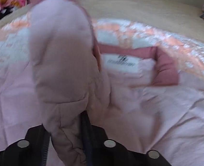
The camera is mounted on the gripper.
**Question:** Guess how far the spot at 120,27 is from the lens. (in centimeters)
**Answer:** 46.1

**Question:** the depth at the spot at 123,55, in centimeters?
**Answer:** 30.8

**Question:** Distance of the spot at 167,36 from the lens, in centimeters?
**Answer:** 43.1

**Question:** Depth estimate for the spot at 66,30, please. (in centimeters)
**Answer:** 9.7

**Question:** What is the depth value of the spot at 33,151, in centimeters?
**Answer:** 6.8

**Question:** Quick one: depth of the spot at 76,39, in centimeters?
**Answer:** 10.0

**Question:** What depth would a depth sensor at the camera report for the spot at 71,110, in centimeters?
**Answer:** 9.9

